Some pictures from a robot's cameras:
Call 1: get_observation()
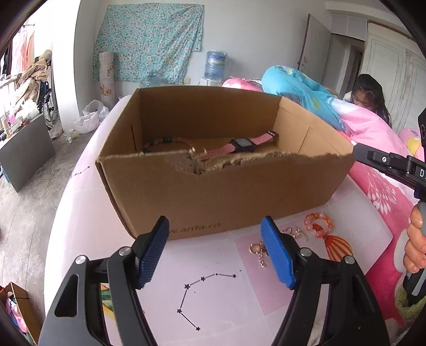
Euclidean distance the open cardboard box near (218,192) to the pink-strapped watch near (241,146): 0.192 meters
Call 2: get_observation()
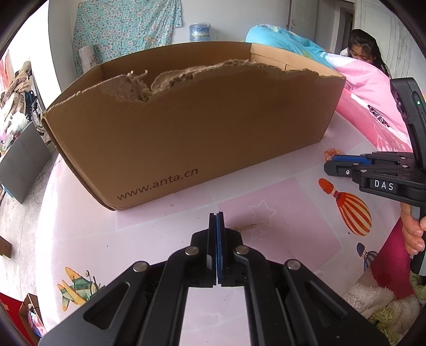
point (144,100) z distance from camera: 0.077 meters
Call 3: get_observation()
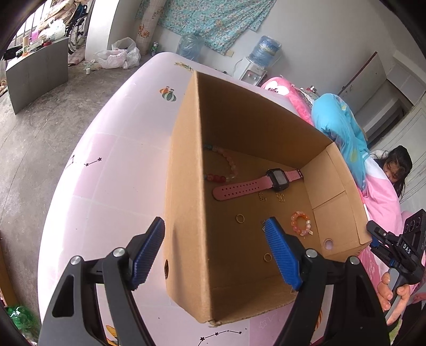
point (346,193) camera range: 0.231 meters
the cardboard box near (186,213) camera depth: 0.099 meters
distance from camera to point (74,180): 0.146 meters
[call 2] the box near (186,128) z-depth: 0.105 meters
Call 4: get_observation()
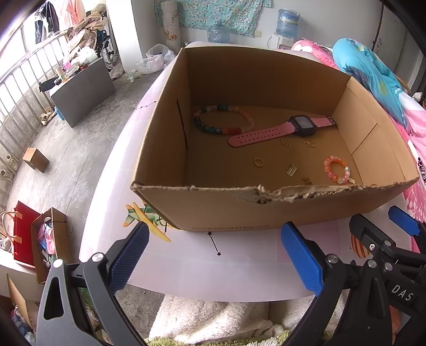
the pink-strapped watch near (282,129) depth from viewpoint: 0.234 meters
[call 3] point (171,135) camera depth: 0.239 meters
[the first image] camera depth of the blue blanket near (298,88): 0.467 meters
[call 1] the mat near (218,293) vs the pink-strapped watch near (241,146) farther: the pink-strapped watch
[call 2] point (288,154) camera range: 0.192 meters
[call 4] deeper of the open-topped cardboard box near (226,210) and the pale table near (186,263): the pale table
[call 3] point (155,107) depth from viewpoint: 0.260 meters
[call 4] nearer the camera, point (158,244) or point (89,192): point (158,244)
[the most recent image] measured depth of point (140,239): 0.091 meters
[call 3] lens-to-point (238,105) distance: 0.201 meters
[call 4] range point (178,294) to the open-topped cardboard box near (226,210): 0.118 meters
